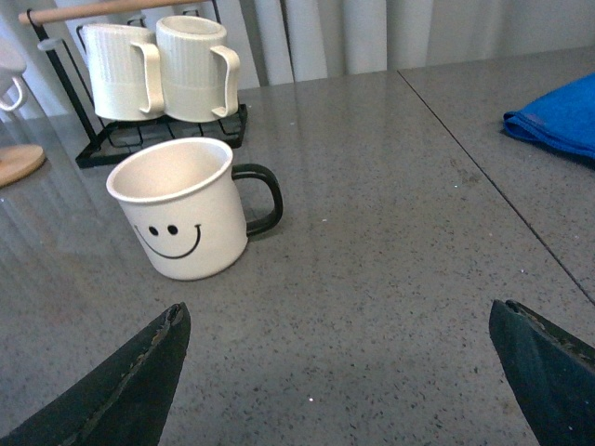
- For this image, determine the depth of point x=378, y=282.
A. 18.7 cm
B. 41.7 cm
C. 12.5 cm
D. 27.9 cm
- D.
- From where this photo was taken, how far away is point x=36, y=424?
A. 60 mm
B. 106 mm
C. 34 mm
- A.
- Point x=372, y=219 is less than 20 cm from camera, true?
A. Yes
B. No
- B.
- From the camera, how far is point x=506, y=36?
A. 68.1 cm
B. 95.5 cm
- A.
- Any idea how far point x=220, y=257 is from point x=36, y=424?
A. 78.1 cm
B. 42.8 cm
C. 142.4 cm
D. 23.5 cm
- D.
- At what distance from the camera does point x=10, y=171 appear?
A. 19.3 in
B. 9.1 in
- A.
